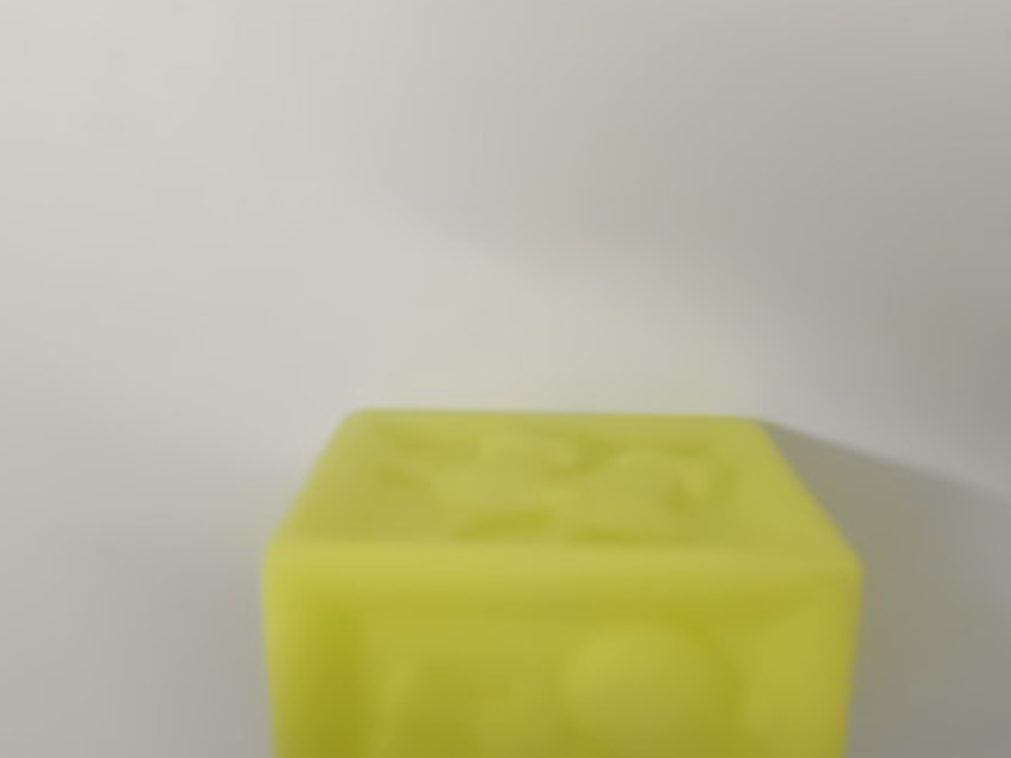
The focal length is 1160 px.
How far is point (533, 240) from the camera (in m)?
0.146
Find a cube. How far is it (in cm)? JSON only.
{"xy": [560, 637], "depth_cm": 11.1}
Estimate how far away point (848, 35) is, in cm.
13.9
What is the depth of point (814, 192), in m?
0.144
